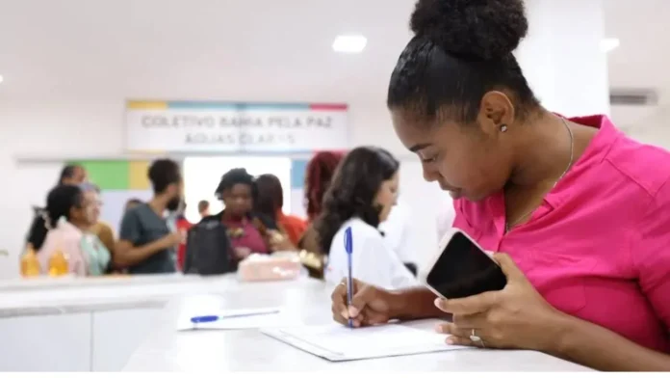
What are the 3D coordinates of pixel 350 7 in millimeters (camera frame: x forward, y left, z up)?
(3162, -80, 913)

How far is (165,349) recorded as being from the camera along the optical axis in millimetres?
875

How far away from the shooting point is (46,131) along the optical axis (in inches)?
191

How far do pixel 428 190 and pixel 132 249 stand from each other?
3249mm

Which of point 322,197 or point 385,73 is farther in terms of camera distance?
point 385,73

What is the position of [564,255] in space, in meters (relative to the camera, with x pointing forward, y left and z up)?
(0.80, -0.29, -0.08)

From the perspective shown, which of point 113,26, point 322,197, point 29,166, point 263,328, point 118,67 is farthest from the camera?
point 29,166

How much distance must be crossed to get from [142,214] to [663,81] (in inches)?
163

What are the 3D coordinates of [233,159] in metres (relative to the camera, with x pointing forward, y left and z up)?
(5.16, 0.83, 0.24)

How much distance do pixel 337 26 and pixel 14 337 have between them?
232cm

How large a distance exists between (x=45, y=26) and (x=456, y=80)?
3057mm

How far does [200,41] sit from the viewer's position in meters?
3.60

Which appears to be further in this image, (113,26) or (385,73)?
(385,73)

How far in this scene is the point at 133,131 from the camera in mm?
4910

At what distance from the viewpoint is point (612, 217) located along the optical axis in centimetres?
77

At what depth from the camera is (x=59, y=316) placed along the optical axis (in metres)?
1.78

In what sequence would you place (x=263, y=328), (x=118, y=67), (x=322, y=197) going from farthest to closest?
(x=118, y=67) → (x=322, y=197) → (x=263, y=328)

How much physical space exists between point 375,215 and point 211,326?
1015 millimetres

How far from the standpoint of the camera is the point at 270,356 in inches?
31.6

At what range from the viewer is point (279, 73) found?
4.36 metres

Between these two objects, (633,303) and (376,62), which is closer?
(633,303)

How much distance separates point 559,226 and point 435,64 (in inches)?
10.5

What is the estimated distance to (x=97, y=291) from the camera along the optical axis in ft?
6.73
